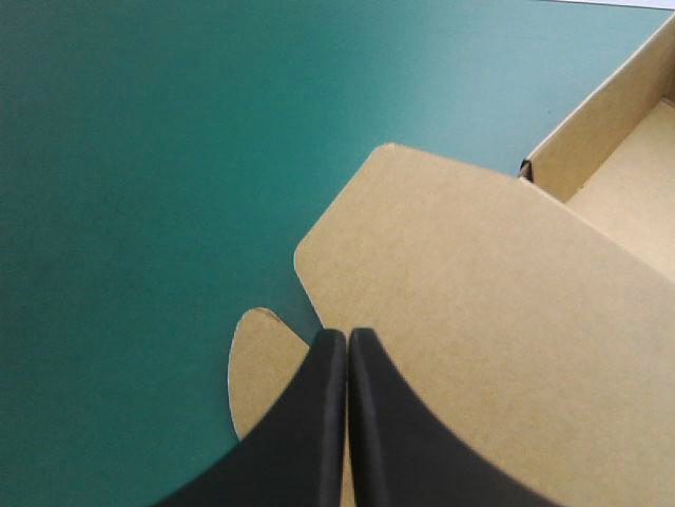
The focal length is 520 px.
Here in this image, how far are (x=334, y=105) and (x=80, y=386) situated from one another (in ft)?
1.116

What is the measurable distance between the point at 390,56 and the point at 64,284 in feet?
1.262

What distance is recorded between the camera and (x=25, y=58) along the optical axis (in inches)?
24.56

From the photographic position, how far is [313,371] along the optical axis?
0.318 ft

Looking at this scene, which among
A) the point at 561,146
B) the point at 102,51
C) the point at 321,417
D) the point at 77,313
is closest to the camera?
the point at 321,417

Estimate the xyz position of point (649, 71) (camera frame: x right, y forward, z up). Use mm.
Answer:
(237, 399, 120)

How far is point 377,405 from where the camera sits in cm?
8.6

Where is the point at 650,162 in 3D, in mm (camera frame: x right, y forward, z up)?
(264, 443, 56)

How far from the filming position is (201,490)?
0.062m

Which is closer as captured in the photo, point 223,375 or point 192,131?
point 223,375

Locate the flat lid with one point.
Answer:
(474, 316)

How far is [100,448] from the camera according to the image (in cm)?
40.6

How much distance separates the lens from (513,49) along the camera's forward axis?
521 millimetres

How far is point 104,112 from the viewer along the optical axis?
56.6cm

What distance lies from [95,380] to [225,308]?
0.390 ft

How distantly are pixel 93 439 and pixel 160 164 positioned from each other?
25.6 cm

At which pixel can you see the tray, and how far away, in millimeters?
(621, 179), 440 millimeters

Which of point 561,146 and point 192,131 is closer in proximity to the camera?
point 561,146

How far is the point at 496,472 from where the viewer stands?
0.067 m
